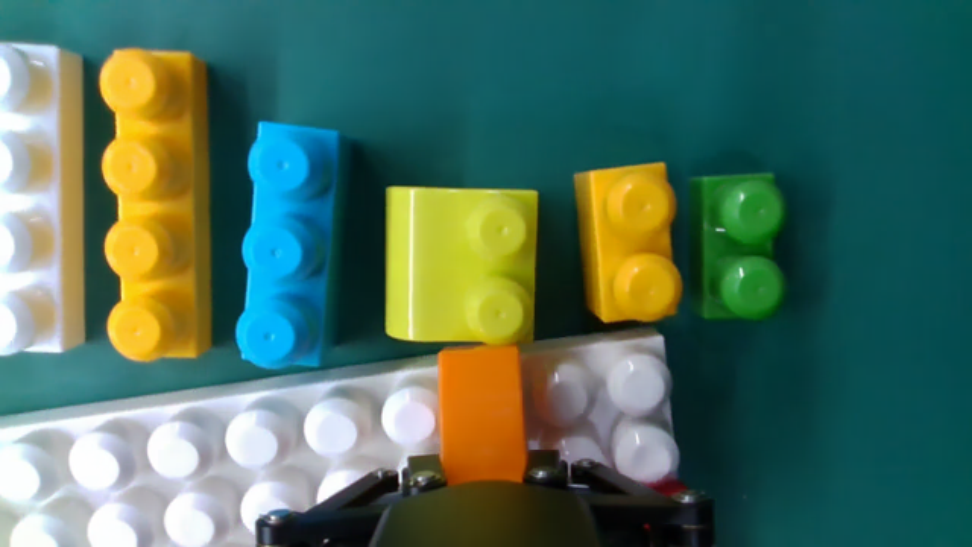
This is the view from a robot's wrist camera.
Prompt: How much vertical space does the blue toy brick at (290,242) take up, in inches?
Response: I'd say 2 in.

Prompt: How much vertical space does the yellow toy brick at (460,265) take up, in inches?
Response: It's 2 in tall.

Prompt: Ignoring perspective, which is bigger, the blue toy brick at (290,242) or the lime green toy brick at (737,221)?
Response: That would be the blue toy brick.

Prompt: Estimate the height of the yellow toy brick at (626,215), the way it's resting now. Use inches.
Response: I'd say 2 in.

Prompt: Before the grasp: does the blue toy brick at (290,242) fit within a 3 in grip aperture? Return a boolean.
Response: true

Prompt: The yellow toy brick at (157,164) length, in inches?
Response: It comes to about 5 in.

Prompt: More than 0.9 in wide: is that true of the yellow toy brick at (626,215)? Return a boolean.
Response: true

